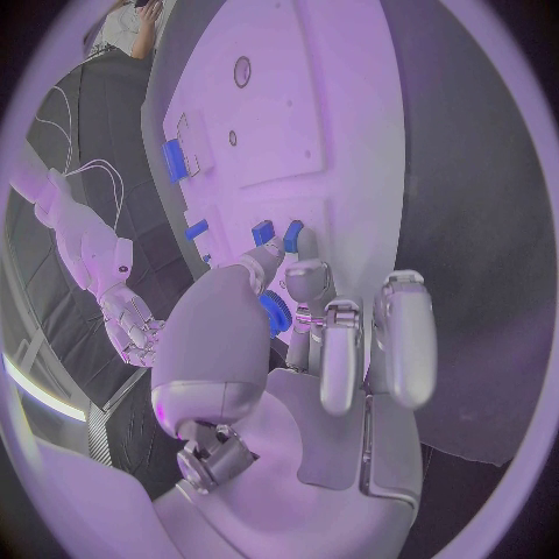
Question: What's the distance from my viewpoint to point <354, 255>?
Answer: Point <354, 255> sits about 0.113 m away.

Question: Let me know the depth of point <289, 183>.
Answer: Roughly 0.119 m.

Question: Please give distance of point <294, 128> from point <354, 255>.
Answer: I'd say 0.087 m.

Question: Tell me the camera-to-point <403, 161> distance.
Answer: It's about 0.063 m away.

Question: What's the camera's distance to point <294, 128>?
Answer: Around 0.091 m.

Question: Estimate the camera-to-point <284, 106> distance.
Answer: Roughly 0.086 m from the viewpoint.

